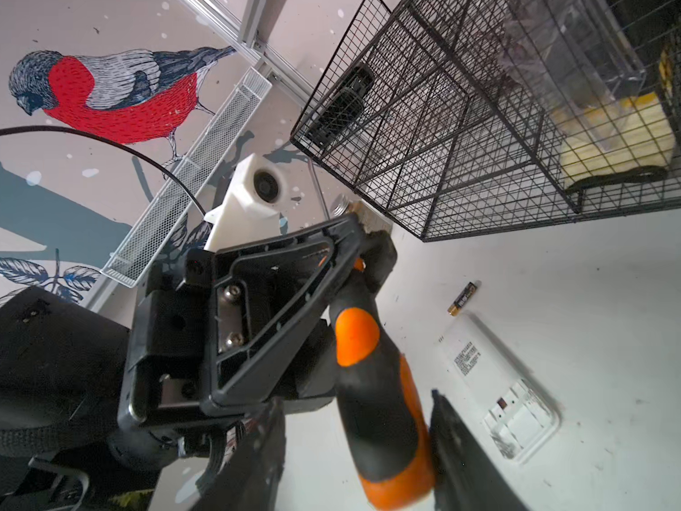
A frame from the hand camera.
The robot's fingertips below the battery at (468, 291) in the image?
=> yes
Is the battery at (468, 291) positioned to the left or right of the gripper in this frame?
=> right
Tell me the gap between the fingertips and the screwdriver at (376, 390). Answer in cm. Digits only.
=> 1.3
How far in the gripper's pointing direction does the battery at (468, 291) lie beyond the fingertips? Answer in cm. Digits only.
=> 22.4
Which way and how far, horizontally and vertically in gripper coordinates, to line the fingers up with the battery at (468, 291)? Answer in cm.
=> right by 13.2 / down by 12.3
